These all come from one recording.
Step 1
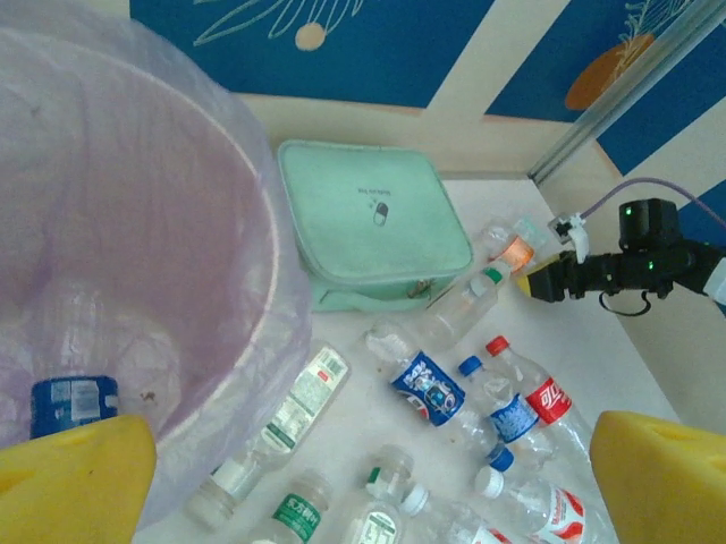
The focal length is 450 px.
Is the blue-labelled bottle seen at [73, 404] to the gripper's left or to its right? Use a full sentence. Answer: The lateral correction needed for the blue-labelled bottle seen at [73, 404] is to the left.
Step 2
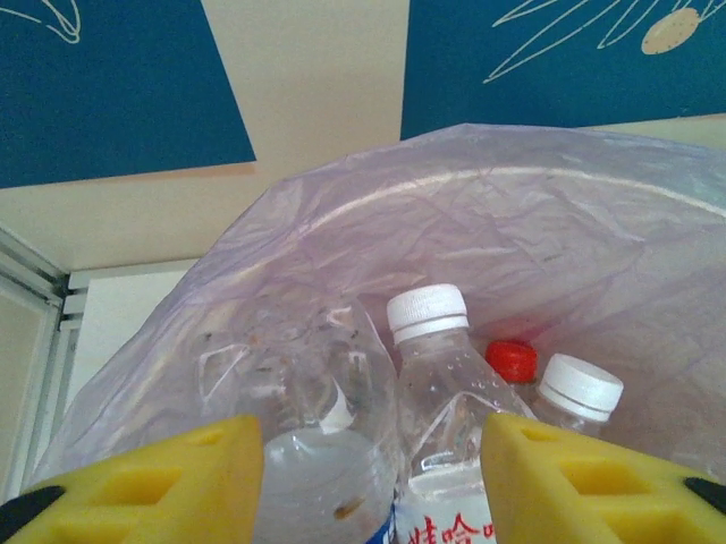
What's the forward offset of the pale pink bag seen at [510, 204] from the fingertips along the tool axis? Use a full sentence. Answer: The approach-axis offset between the TCP and the pale pink bag seen at [510, 204] is 0.093 m.
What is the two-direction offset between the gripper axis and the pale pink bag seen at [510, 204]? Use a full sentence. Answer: The sideways and vertical offset from the gripper's axis to the pale pink bag seen at [510, 204] is 0.053 m to the right and 0.022 m up.
